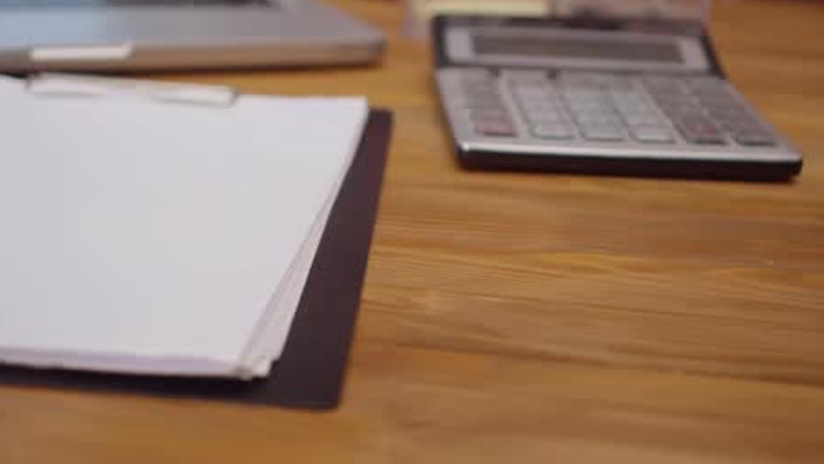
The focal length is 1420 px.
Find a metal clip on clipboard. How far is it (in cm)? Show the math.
Location: (131, 89)
Edges: (26, 84), (236, 96)
Size in pixels = sqrt((236 - 26)^2 + (96 - 84)^2) = 210 px
Actual size ≈ 9.3 cm
Distance = focal length * actual size / size in pixels = 1420 * 9.3 / 210 = 62.9 cm
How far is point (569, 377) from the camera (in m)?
0.476
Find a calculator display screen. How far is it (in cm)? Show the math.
Location: (580, 48)
Edges: (475, 44), (681, 53)
Size in pixels = sqrt((681 - 475)^2 + (53 - 44)^2) = 206 px
Actual size ≈ 10.1 cm
Distance = focal length * actual size / size in pixels = 1420 * 10.1 / 206 = 69.6 cm
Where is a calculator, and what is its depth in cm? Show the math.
Location: (600, 98)
Edges: (437, 69), (799, 153)
Size in pixels = sqrt((799 - 437)^2 + (153 - 69)^2) = 372 px
Actual size ≈ 16.6 cm
Distance = focal length * actual size / size in pixels = 1420 * 16.6 / 372 = 63.4 cm
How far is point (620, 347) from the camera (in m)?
0.490
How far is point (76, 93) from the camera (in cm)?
62.4
